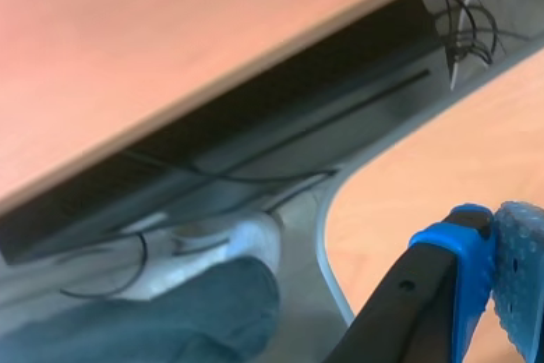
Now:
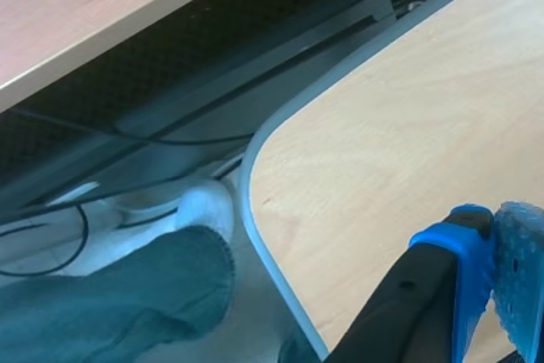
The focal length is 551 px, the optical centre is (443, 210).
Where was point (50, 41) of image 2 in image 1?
[161, 93]
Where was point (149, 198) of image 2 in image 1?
[203, 229]
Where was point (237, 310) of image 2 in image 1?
[278, 340]
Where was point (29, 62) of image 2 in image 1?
[142, 111]
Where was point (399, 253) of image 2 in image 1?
hidden
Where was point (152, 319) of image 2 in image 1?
[202, 344]
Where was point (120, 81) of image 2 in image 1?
[202, 124]
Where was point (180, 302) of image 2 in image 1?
[228, 329]
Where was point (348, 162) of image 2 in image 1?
[414, 207]
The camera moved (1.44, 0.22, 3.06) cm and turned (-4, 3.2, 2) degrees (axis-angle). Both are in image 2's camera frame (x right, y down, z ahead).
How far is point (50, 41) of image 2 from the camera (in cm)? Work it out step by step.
Same point in image 1: (161, 93)
Lens distortion: too large to triangulate
Depth by eye ≈ 29.2 cm
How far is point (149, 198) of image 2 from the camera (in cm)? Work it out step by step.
Same point in image 1: (203, 229)
Lens distortion: small
Without the rotation = (203, 229) rotated by (4, -3.2, -2) degrees = (166, 200)
Parallax in x = 166 − 149 = 17 px
Pixels from centre = 166 − 443 = -277 px
Depth = (focal length × move right − pixels from centre × move ahead) / parallax = (551 × 1.44 − (-277) × 3.06) / 17 = (793.44 − (-847.62)) / 17 = 1641.06 / 17 = 96.5 cm
